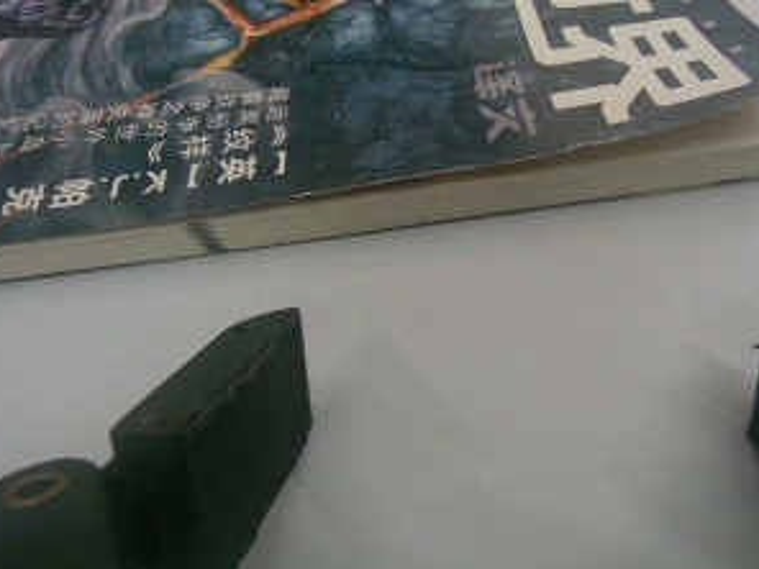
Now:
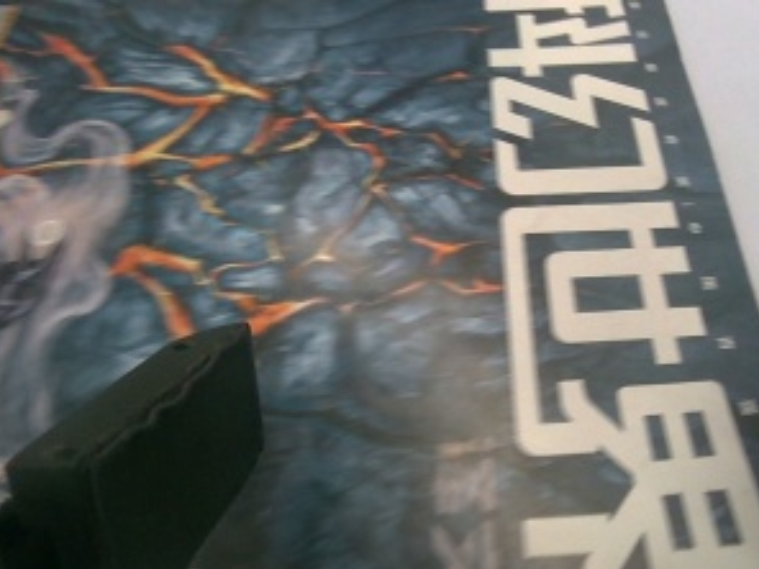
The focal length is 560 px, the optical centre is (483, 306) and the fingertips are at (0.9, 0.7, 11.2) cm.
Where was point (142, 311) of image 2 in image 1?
[202, 13]
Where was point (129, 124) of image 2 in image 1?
out of view
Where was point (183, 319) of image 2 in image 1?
[240, 15]
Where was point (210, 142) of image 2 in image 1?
out of view
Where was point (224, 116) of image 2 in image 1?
out of view
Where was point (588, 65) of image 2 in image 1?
out of view
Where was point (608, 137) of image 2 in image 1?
out of view
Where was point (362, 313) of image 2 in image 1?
[393, 3]
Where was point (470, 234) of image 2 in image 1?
out of view
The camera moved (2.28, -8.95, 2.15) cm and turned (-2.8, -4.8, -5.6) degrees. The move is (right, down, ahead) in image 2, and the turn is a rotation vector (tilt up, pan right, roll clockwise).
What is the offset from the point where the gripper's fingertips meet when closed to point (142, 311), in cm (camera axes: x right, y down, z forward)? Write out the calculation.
In image 1: (202, 13)
Lens distortion: small
With the camera's turn undone = (202, 13) rotated by (2.8, 4.8, 5.6) degrees = (282, -35)
Shift in y = -35 - 311 = -346 px
Pixels from centre = -35 - 306 = -341 px
Depth = (focal length * move down - pixels from centre * move ahead) / shift = (560 * (-8.95) - (-341) * 2.15) / (-346) = (-5012 - (-733.15)) / (-346) = -4278.85 / (-346) = 12.4 cm
Right of the camera = (x - centre x) * depth / focal length = (142 - 483) * 12.4 / 560 = -7.6 cm
Down from the camera = (y - centre y) * depth / focal length = (311 - 306) * 12.4 / 560 = 0.1 cm
From the fingertips = (right, down, depth) - fingertips = (-7.6, 0.1, 12.4) - (0.9, 0.7, 11.2) = (-8.5, -0.6, 1.2) cm
Between the fingers? no
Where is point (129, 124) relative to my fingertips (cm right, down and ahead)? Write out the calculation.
In image 1: out of view, so can't triangulate
Depth ≈ 14.7 cm
Right of the camera ≈ -9.4 cm
Down from the camera ≈ -4.9 cm
From the fingertips = (right, down, depth) - fingertips = (-9.4, -4.9, 14.7) - (0.9, 0.7, 11.2) = (-10.3, -5.6, 3.5) cm
Between the fingers? no
